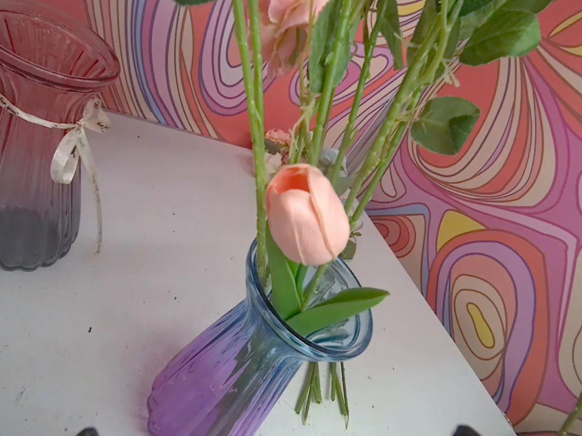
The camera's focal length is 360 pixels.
**Measuring sideways from the reddish vase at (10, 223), which edge of the frame, right or left, could a ruler reach in the shortest distance? Answer in JSON.**
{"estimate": "left"}

**Which direction, right or left, would you tug the reddish vase to get it farther from the middle of the image? Answer in JSON.**
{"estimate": "left"}

